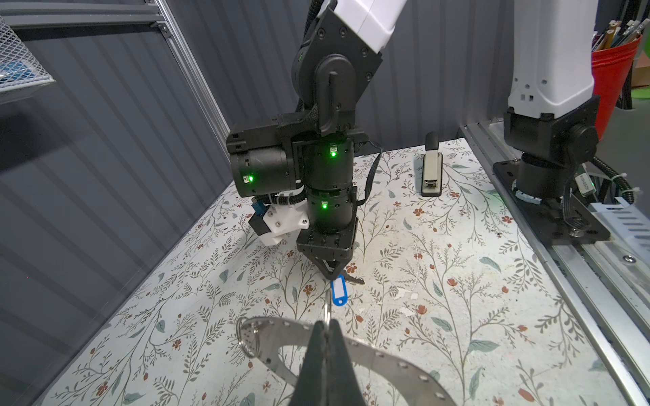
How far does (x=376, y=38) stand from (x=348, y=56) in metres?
0.03

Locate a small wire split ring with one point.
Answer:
(248, 339)

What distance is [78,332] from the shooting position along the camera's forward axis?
42.1 centimetres

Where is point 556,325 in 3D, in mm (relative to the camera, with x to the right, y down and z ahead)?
(244, 121, 240)

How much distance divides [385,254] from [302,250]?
0.16 m

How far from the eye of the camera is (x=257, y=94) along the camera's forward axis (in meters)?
0.69

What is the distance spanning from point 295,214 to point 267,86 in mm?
524

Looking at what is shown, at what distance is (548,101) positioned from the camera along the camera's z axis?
0.867ft

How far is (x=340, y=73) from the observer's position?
176 millimetres

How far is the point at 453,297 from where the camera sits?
289mm

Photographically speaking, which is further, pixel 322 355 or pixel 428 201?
pixel 428 201

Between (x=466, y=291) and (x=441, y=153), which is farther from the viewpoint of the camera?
(x=441, y=153)

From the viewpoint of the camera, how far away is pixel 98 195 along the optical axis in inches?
18.20

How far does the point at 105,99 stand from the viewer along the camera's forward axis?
48.4 centimetres

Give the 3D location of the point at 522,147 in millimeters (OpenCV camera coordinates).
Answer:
(279, -73, 322)

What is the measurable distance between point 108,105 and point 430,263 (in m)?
0.70

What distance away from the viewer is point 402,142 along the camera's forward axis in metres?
0.69

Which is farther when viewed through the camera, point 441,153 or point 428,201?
point 441,153
